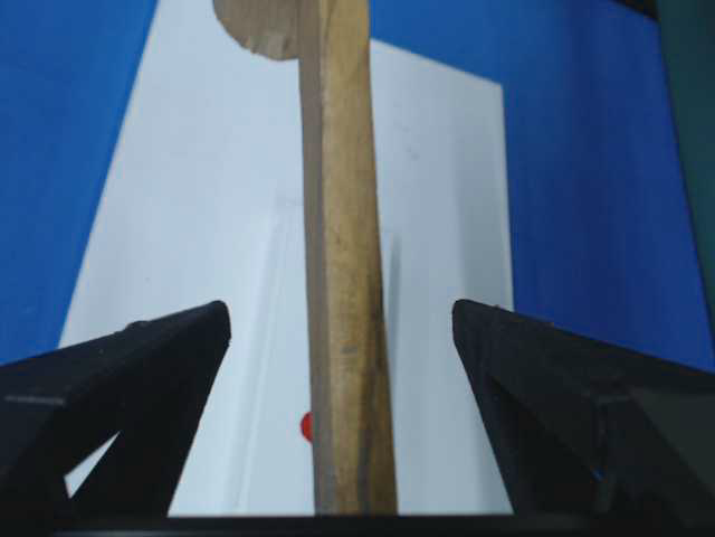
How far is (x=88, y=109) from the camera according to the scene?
0.354 meters

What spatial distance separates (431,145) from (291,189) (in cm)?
10.0

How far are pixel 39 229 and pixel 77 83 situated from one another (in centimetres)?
8.4

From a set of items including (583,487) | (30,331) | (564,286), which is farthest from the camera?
(564,286)

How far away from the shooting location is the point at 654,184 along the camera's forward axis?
479mm

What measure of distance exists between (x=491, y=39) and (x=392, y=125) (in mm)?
124

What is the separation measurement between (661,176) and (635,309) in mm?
110

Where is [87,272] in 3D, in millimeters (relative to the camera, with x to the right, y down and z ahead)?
(-120, -2, 323)

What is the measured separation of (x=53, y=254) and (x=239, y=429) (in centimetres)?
11.3

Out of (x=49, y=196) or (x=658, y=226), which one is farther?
(x=658, y=226)

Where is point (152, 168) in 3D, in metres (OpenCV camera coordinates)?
(-0.100, -0.053, 0.354)

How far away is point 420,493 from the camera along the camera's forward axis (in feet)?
1.098

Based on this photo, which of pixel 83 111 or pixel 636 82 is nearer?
pixel 83 111

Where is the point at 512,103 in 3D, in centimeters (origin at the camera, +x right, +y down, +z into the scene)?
(10.2, -11.4, 47.6)

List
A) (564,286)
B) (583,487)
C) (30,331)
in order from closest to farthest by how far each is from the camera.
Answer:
(583,487) → (30,331) → (564,286)

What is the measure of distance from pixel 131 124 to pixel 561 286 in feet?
0.830

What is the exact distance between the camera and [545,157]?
464 millimetres

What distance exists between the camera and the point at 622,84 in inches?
20.24

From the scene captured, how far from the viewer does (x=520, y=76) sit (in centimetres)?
48.9

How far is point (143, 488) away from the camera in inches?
4.74

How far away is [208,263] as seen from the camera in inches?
13.52

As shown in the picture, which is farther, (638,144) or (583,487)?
(638,144)

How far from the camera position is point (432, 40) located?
1.569 ft
